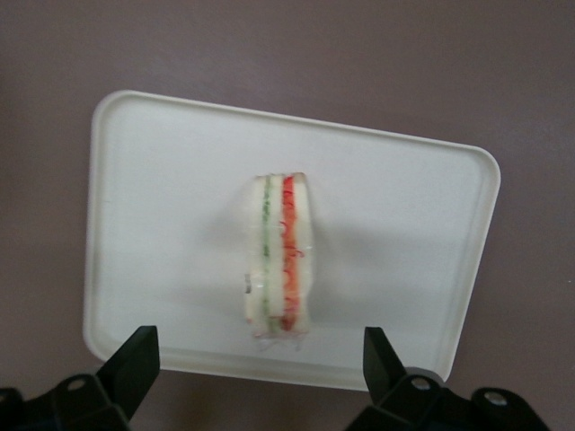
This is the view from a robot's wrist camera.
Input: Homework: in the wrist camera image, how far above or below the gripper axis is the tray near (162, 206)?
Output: Target offset 36 mm up.
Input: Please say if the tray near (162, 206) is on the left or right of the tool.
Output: I'd say left.
